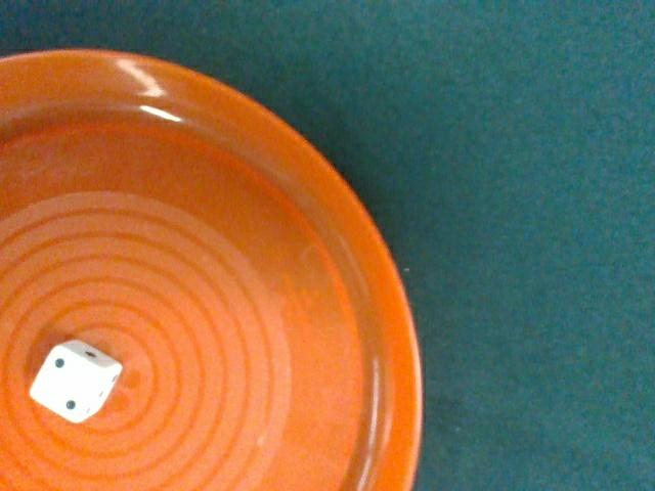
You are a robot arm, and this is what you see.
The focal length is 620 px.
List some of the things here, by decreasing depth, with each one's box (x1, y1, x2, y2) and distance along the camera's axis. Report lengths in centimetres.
- orange plate: [0, 51, 422, 491], 18.9 cm
- white die: [30, 341, 123, 423], 17.3 cm

